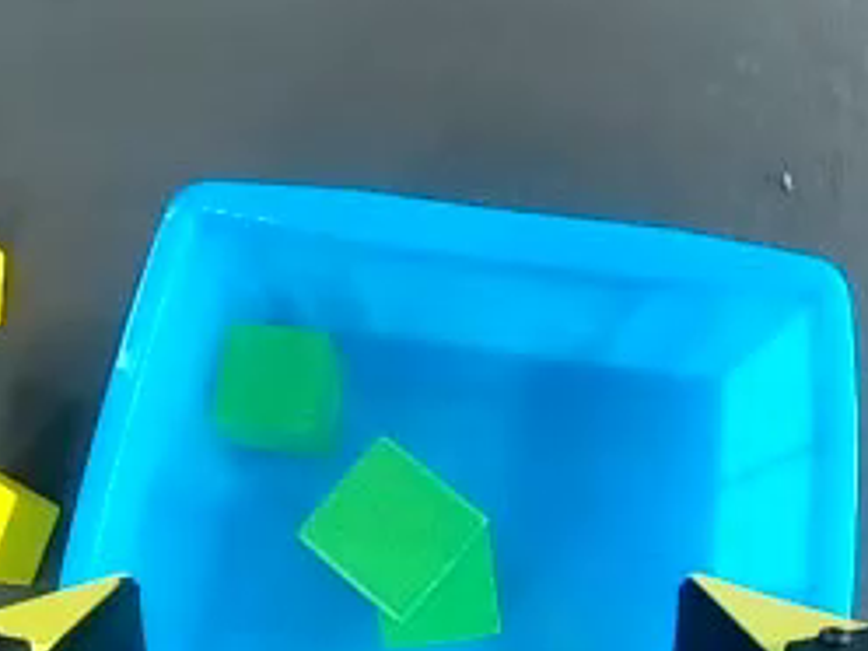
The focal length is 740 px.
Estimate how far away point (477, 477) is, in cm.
21.1
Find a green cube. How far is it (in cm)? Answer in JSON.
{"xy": [278, 404], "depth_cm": 20.5}
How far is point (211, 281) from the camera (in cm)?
18.7
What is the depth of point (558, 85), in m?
0.268
